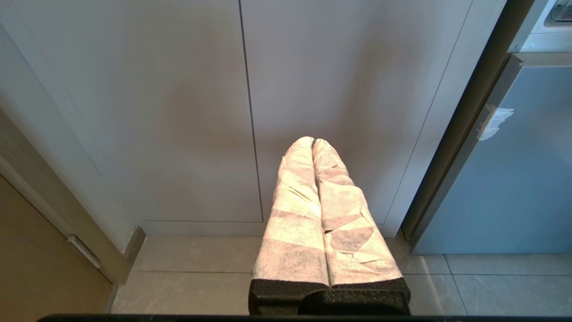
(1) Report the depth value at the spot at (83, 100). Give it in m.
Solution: 0.712 metres.
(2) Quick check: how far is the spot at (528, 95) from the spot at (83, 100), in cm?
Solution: Best guess: 99.6 centimetres.
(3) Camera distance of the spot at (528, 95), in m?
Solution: Depth: 0.624 metres.
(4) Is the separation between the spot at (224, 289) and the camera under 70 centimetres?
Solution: no
